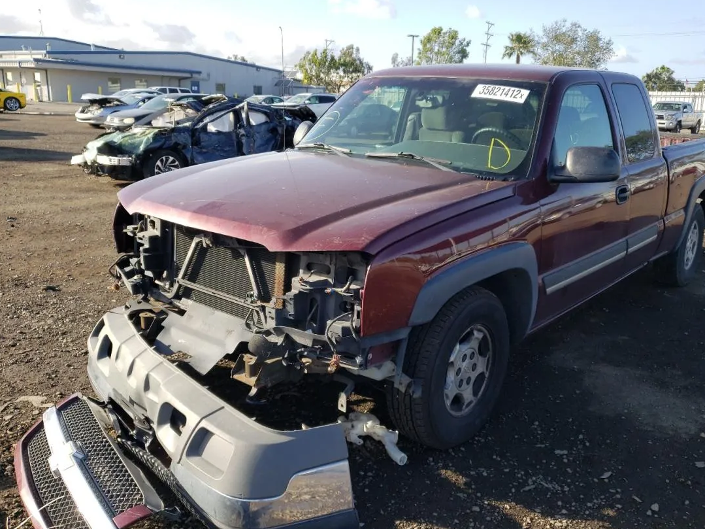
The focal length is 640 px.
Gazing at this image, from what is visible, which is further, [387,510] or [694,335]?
[694,335]

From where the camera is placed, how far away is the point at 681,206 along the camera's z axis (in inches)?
223

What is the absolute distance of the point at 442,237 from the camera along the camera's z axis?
9.62ft

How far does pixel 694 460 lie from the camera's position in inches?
132

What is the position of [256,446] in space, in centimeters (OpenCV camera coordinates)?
(-37, 70, 248)

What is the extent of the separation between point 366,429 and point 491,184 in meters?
1.46

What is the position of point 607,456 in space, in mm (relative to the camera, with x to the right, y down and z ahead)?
(1362, 1023, 3372)

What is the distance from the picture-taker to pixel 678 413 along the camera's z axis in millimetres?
3849

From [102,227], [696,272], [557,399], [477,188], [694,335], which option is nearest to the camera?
[477,188]

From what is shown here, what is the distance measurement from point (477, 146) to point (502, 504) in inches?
79.3

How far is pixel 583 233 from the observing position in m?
4.02

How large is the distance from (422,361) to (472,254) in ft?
1.90

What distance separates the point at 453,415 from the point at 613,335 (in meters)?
2.45

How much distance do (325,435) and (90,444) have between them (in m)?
1.12

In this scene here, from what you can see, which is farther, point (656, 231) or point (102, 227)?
point (102, 227)

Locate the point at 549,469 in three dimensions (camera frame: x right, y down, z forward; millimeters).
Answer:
(1005, 1045, 3233)

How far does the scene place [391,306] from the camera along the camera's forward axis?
2723mm

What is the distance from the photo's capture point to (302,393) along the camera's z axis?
12.4 ft

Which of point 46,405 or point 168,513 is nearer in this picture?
point 168,513

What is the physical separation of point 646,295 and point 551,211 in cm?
305

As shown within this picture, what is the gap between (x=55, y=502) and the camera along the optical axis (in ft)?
8.70

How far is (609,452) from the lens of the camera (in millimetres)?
3412

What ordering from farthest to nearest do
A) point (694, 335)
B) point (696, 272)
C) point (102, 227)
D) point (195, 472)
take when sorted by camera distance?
point (102, 227)
point (696, 272)
point (694, 335)
point (195, 472)
